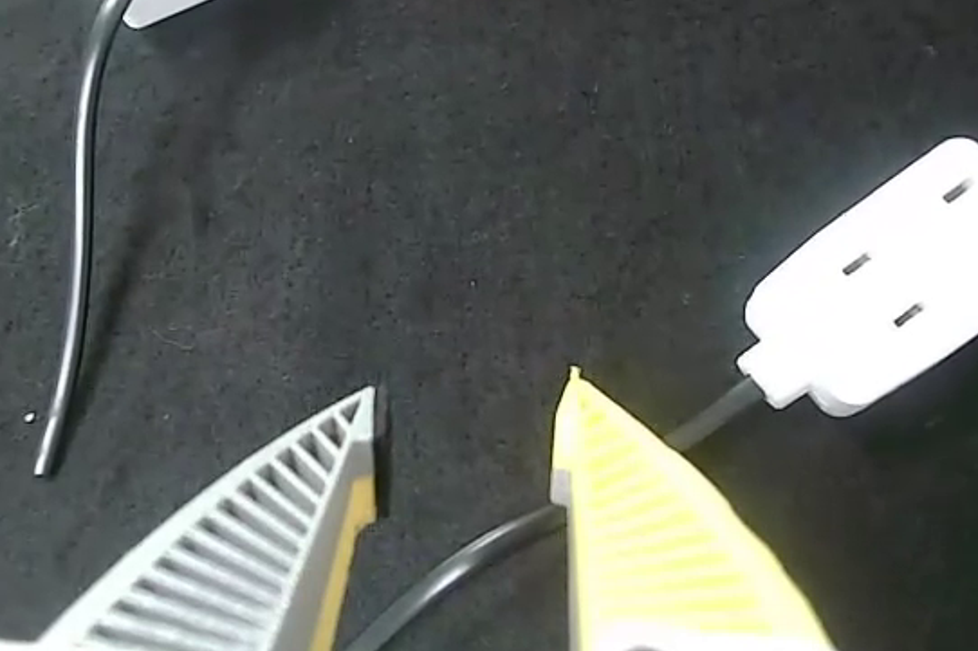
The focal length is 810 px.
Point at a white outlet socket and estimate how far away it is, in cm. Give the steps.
Pixel: (901, 287)
Endpoints: (837, 217), (942, 359)
Apparent size = sqrt((942 - 837)^2 + (359 - 217)^2) = 177 px
True size ≈ 2.7 cm
Depth = focal length * true size / apparent size = 810 * 2.7 / 177 = 12.4 cm
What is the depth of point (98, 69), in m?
0.175
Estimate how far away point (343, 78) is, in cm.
18.2
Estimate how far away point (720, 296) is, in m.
0.149
